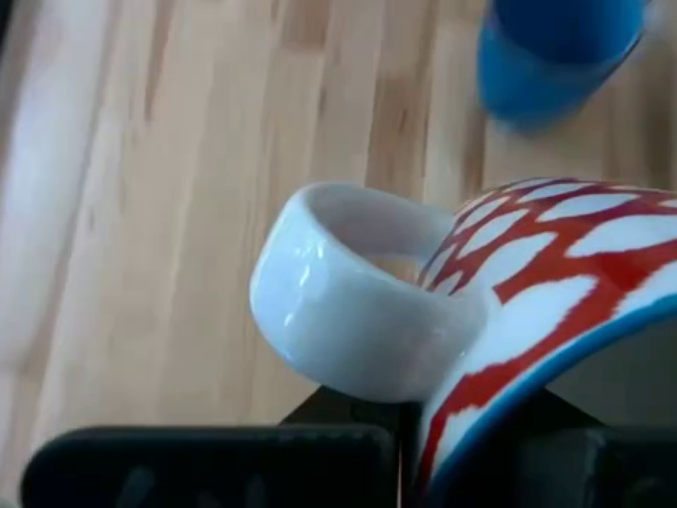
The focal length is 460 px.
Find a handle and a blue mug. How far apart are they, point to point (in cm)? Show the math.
Handle: at (365, 331), depth ≈ 7.2 cm
Blue mug: at (559, 39), depth ≈ 31.5 cm
Difference in the image plane ≈ 20.5 cm
Depth difference = 31.5 − 7.2 = 24.3 cm
Total distance = √(difference in the image plane² + depth difference²) = √(20.5² + 24.3²) = 31.8 cm
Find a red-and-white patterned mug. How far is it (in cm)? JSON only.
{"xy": [570, 264], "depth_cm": 7.0}
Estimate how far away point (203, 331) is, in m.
0.339
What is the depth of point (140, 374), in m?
0.336
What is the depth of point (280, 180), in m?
0.355
